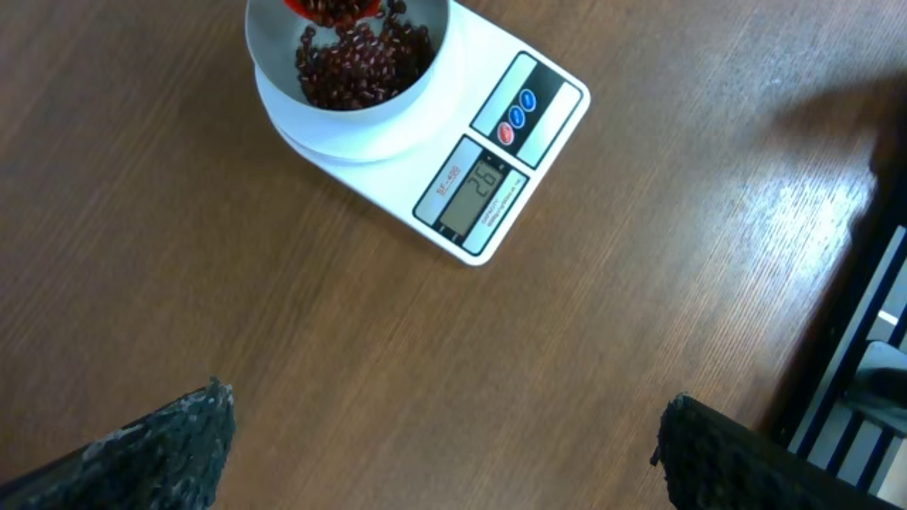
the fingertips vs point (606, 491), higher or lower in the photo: Higher
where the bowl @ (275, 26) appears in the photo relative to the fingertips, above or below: Above
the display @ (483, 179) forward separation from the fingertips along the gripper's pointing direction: 240 mm
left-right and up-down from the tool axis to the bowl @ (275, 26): Left by 112 mm; up by 76 mm
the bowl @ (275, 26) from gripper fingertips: 283 mm
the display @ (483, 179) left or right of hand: Right
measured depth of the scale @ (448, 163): 319 mm
